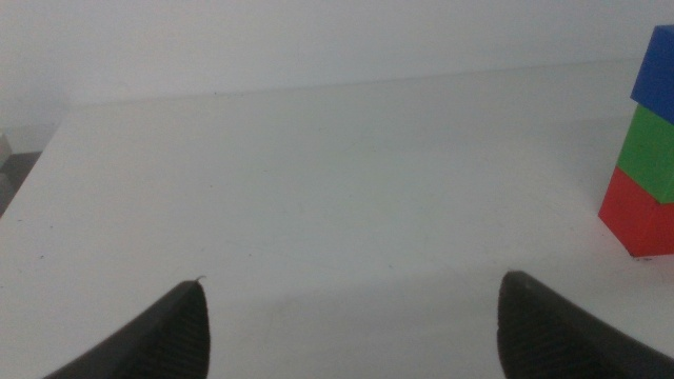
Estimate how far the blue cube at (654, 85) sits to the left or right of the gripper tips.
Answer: 19.9 cm to the right or so.
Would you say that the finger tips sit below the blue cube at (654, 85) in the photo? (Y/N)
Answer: Y.
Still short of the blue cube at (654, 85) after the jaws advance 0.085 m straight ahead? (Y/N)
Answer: Y
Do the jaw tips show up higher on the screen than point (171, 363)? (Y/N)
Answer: Y.
